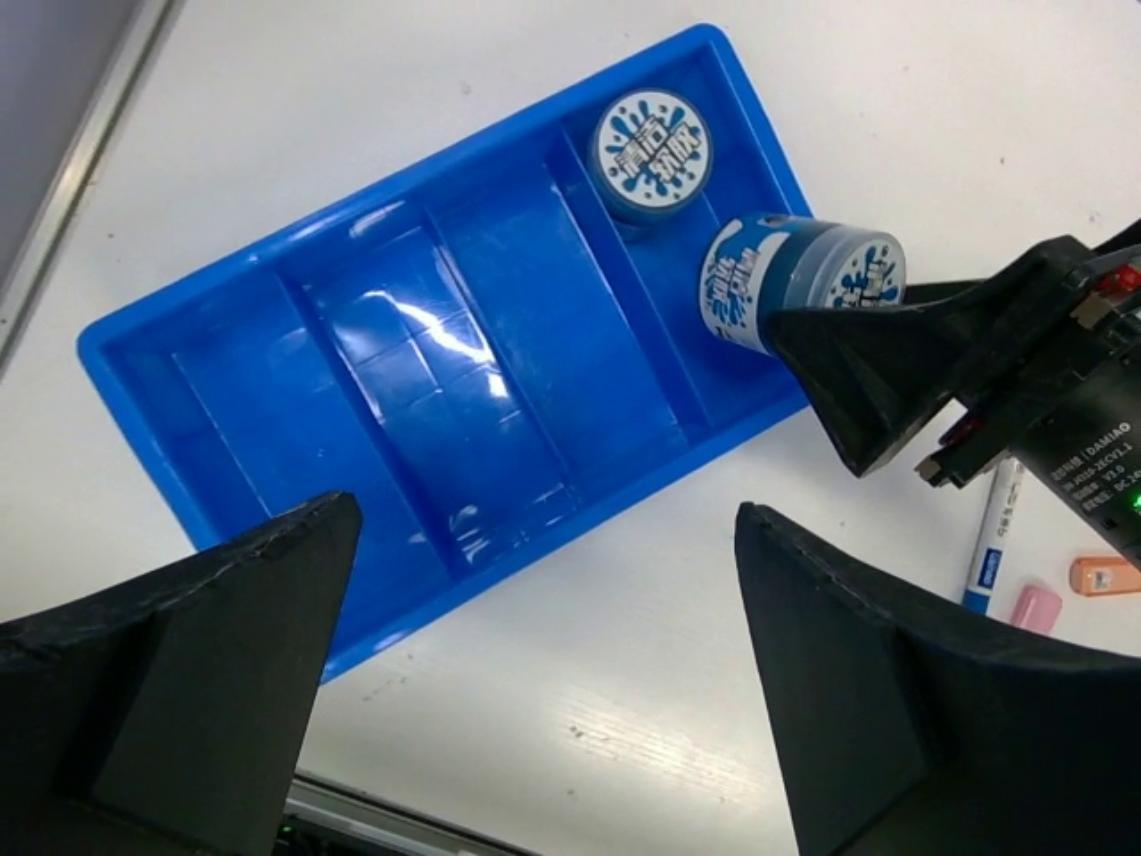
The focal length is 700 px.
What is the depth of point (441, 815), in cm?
43.7
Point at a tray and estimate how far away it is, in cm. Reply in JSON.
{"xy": [453, 348], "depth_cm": 41.4}
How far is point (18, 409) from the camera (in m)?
0.38
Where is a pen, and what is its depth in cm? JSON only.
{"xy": [988, 535], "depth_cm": 48.1}
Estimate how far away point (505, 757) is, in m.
0.44
